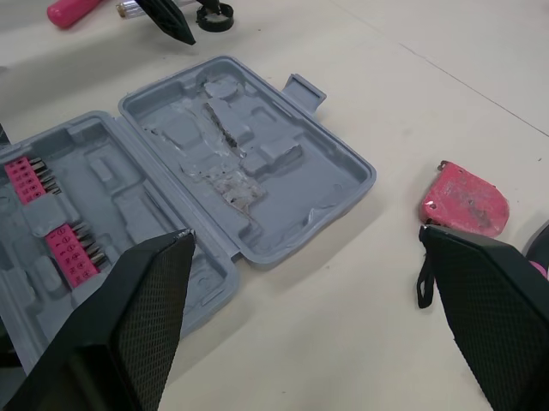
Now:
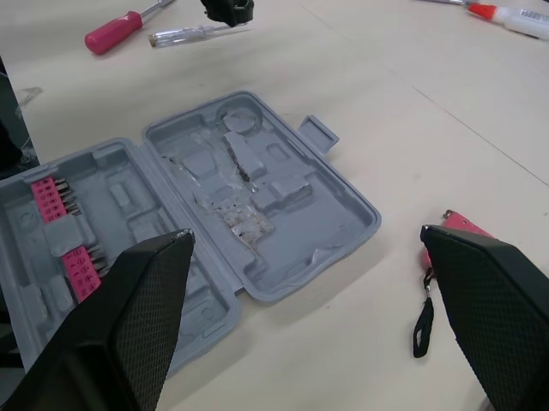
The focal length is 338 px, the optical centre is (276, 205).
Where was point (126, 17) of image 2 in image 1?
out of view
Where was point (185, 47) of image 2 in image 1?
hidden
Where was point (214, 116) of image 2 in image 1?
[194, 82]
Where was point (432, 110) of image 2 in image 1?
[419, 63]
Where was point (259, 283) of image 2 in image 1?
[256, 248]
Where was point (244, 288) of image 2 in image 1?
[240, 253]
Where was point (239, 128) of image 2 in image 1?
[222, 94]
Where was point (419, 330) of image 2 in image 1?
[423, 282]
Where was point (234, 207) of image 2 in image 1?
[223, 174]
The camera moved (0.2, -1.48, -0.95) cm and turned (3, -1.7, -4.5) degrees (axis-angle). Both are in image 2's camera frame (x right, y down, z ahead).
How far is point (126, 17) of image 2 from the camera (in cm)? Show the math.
In image 1: out of view, so can't triangulate
Depth ≈ 42.5 cm
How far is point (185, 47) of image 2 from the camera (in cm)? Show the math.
In image 1: hidden, so can't triangulate
Depth ≈ 42.6 cm
